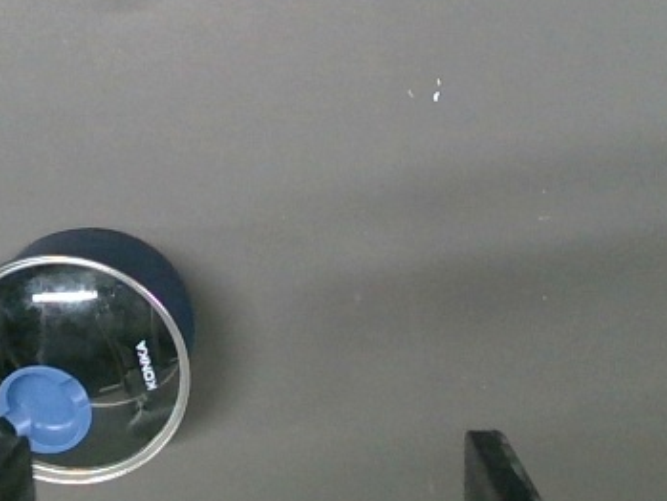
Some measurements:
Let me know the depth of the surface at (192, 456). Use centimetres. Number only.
62.4
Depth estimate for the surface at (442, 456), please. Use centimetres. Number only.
63.6
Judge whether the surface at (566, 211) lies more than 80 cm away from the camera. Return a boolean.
false
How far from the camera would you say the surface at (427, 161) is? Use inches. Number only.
21.9
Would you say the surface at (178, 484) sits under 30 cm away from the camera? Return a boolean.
false
